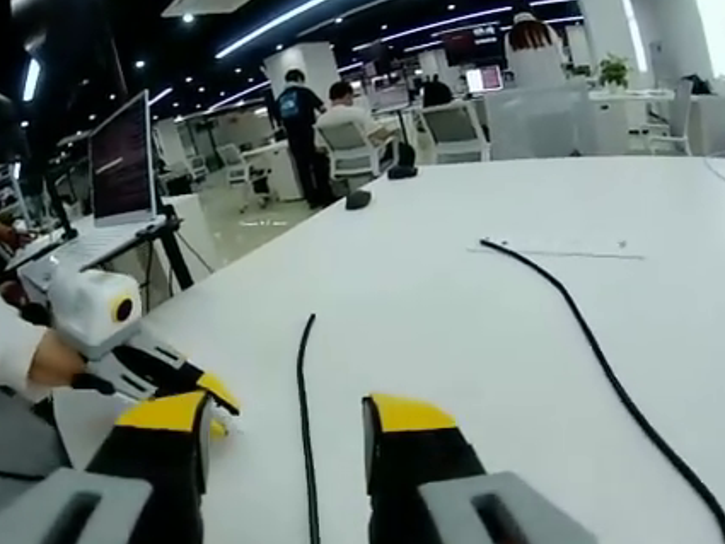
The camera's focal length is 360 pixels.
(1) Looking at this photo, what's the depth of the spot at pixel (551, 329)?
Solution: about 34.1 cm
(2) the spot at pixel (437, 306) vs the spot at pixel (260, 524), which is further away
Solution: the spot at pixel (437, 306)
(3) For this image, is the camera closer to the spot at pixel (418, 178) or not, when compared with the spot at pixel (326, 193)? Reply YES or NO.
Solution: YES
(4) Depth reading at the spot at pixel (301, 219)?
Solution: about 363.2 cm
